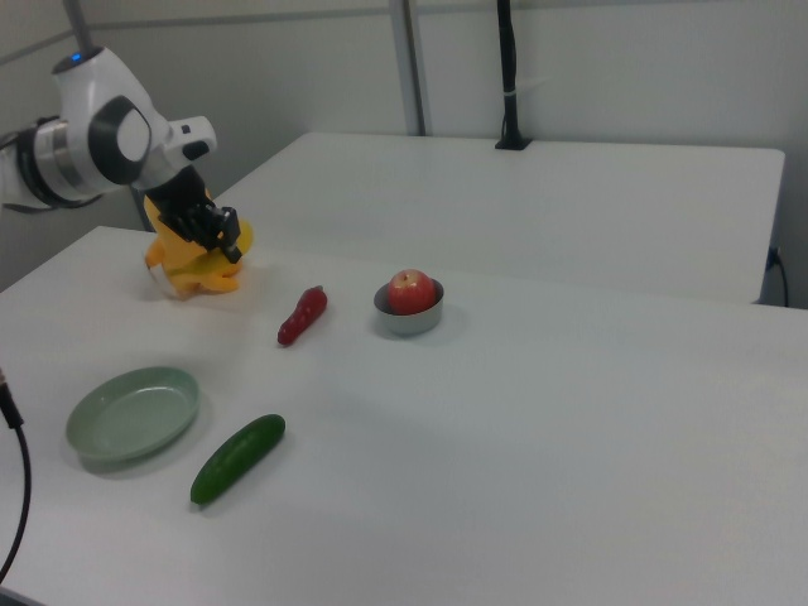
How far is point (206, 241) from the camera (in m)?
1.149
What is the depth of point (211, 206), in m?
1.075
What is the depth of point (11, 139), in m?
0.906
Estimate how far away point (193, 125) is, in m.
1.022
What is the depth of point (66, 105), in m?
0.886
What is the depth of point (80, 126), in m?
0.866
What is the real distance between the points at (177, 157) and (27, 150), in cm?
18.1
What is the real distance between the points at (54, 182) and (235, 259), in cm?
31.6
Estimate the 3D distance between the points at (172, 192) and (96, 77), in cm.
18.2
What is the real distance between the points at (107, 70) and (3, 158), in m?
0.252
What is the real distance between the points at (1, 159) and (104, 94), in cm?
23.0
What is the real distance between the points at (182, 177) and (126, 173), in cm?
14.0
